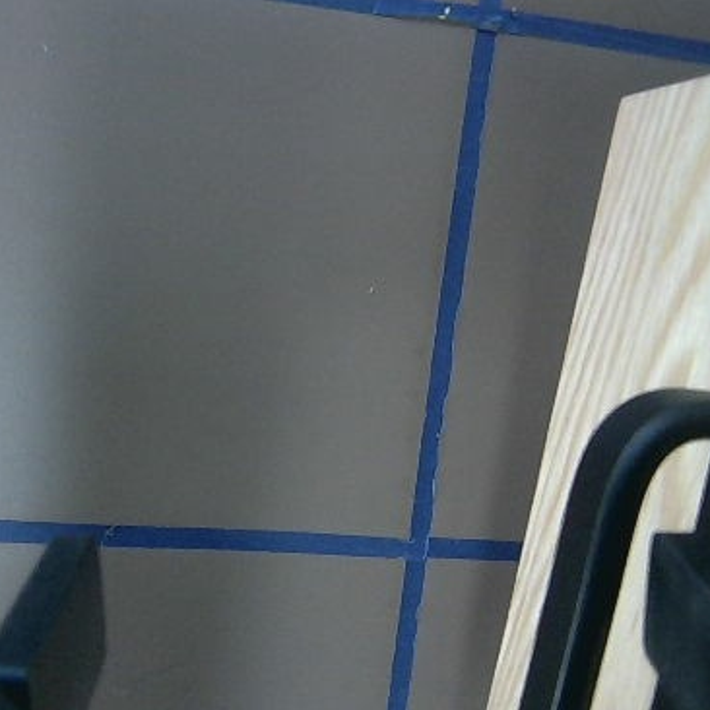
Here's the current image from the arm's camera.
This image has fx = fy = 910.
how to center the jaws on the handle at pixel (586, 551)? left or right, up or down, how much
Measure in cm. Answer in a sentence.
The sideways and vertical offset from the gripper's axis to the handle at pixel (586, 551) is 3.6 cm right and 0.3 cm up.
